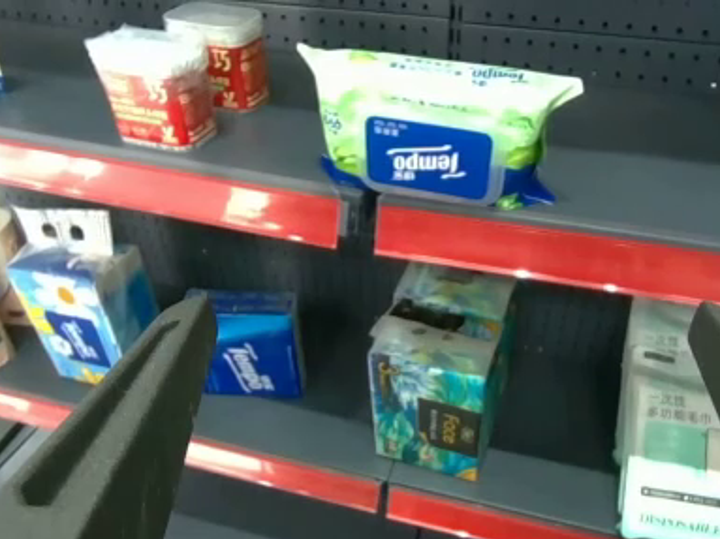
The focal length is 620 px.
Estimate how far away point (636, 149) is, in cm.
56.3
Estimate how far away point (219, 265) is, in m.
0.97
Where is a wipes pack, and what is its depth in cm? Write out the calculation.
Location: (435, 123)
Edges: (425, 196), (441, 60)
Size in pixels = √((441 - 425)² + (196 - 60)²) = 137 px
True size ≈ 9.6 cm
Distance from the camera = focal length × true size / size in pixels = 620 × 9.6 / 137 = 43.4 cm
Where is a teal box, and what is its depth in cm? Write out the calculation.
Location: (83, 292)
Edges: (36, 327), (144, 273)
Size in pixels = √((144 - 36)² + (327 - 273)²) = 121 px
True size ≈ 15.8 cm
Distance from the camera = focal length × true size / size in pixels = 620 × 15.8 / 121 = 81.0 cm
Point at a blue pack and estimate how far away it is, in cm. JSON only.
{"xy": [254, 369], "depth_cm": 83.0}
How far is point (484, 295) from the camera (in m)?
0.72
